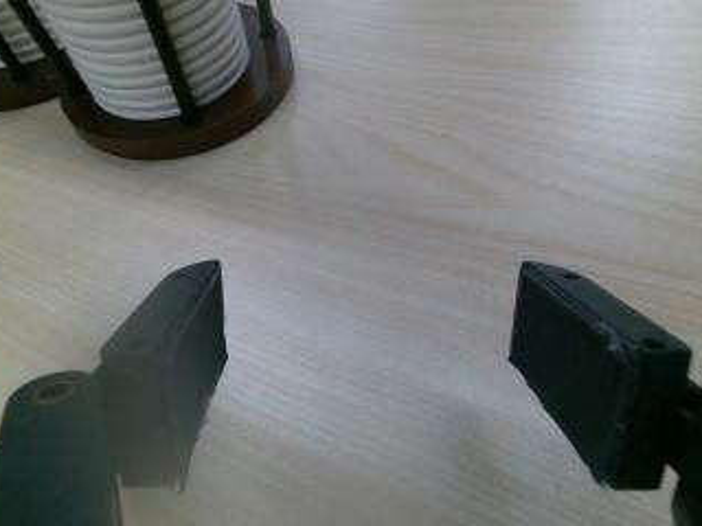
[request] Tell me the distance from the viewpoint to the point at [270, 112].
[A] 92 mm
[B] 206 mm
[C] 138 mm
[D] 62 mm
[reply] B
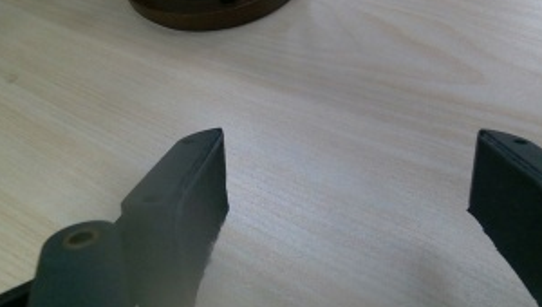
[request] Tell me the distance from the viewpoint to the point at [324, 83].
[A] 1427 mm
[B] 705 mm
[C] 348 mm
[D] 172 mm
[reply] D
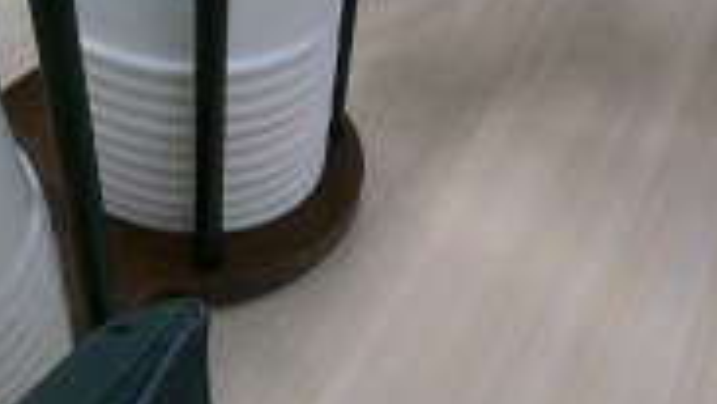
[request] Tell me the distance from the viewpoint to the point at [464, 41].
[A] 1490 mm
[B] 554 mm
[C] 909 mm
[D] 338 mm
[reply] D
